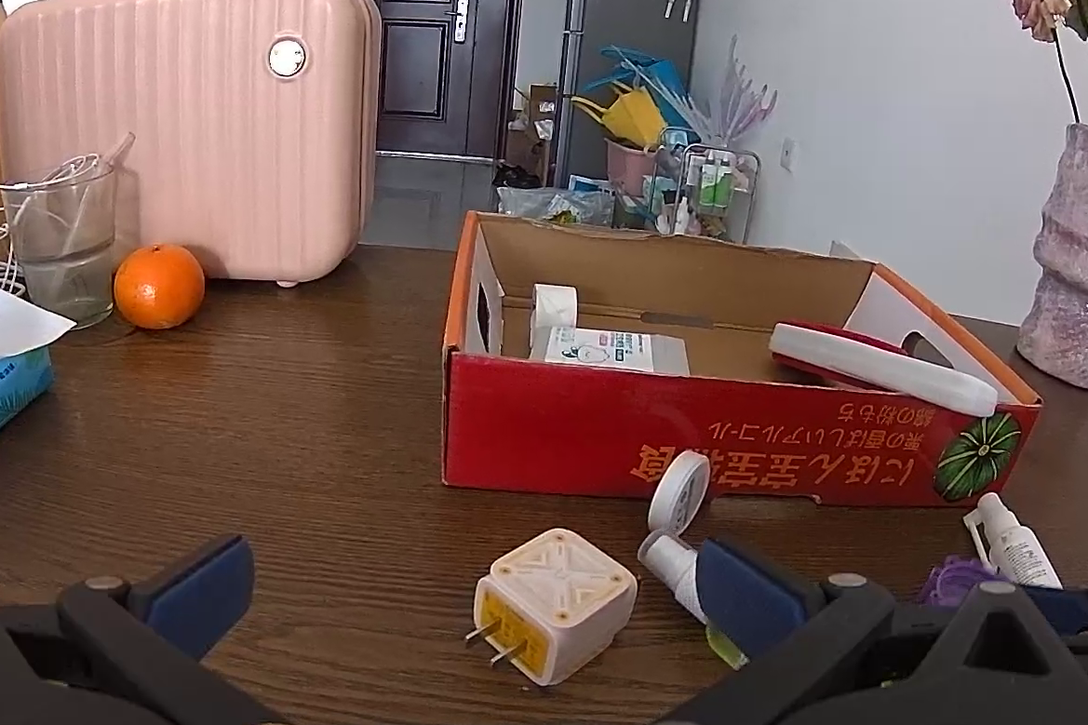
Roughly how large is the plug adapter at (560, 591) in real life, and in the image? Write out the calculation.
Physical size ≈ 5.1 cm
Endpoints: (506, 658), (597, 548)
Size in the image = √((597 - 506)² + (658 - 548)²) = 143 px
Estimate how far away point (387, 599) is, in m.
0.260
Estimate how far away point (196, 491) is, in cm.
30.6
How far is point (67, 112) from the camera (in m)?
0.433
